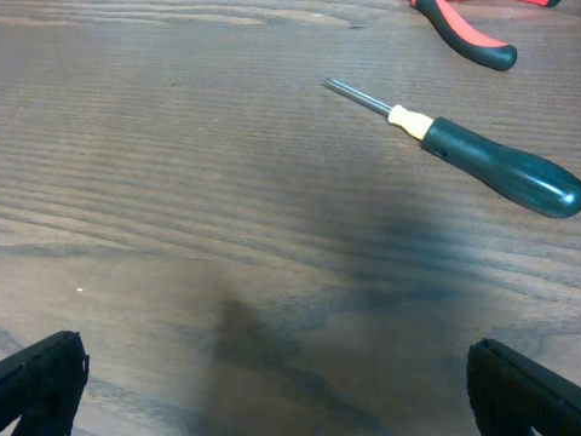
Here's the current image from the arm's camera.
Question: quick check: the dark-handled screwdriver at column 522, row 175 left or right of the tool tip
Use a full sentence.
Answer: Horizontally, the dark-handled screwdriver at column 522, row 175 is offset from the gripper to the right.

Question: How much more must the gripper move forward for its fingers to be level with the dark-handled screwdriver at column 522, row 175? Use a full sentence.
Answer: To be level with the dark-handled screwdriver at column 522, row 175, the gripper must still advance 10.0 cm.

